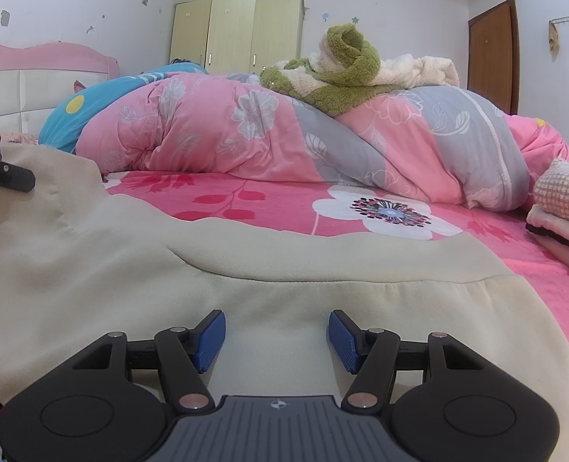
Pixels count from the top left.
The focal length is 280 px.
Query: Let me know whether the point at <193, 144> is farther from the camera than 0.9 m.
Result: No.
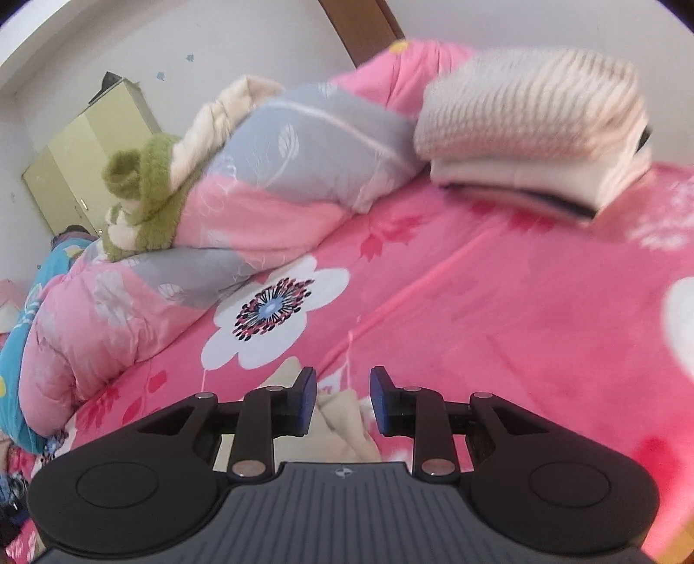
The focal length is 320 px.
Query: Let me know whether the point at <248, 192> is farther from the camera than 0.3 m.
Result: Yes.
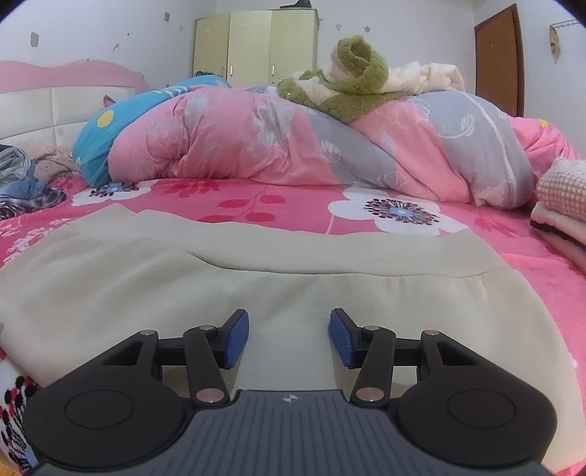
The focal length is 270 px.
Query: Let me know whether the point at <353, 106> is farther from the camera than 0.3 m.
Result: Yes.
